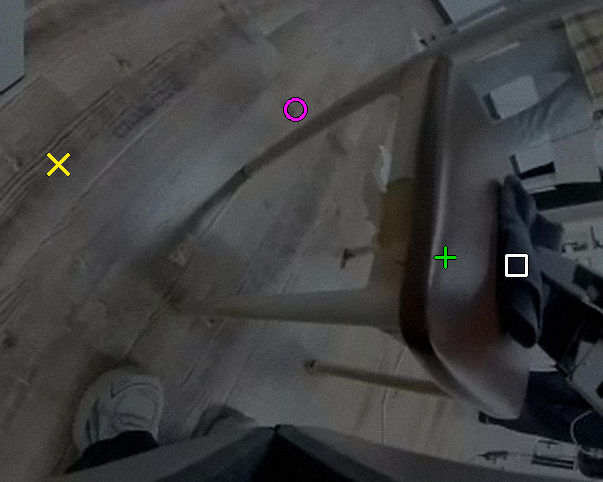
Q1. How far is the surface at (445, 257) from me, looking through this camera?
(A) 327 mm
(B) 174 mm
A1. (B)

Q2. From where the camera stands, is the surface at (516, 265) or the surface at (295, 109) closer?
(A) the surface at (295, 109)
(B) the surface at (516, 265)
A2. (B)

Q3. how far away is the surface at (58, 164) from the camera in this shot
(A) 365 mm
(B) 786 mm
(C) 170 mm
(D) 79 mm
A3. (A)

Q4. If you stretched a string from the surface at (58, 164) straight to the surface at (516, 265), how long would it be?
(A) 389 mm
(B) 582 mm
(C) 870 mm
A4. (B)

